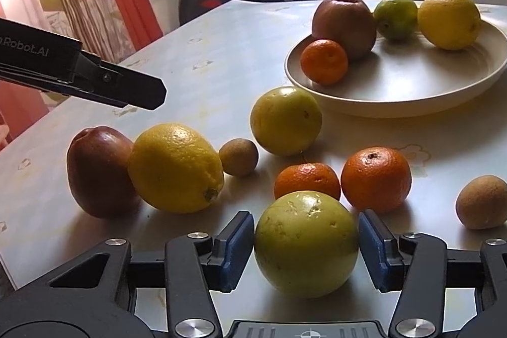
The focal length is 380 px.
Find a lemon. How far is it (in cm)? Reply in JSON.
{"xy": [173, 165], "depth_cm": 20.6}
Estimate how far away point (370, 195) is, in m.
0.185
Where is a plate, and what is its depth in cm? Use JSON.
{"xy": [405, 79], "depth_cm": 30.6}
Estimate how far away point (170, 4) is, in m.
1.314
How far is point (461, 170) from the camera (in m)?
0.211
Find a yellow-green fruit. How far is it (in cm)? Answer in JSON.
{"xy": [305, 243], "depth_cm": 12.1}
